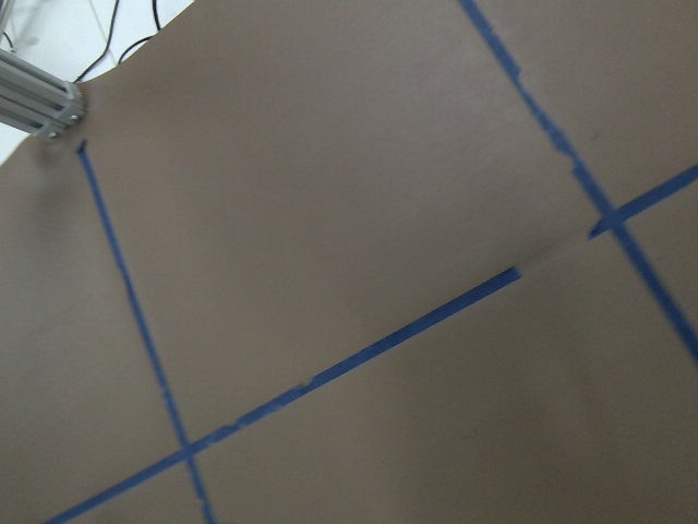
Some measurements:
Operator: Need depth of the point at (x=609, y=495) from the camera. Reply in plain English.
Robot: 327mm, roughly.
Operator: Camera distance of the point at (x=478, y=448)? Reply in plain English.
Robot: Its depth is about 354mm.
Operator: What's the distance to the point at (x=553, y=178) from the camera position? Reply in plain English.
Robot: Around 372mm.
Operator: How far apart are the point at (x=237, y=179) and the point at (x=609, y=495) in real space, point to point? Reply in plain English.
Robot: Around 368mm, point to point.
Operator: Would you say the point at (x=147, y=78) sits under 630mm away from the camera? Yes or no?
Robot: yes
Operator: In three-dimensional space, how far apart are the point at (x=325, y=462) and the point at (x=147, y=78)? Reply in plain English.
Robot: roughly 390mm
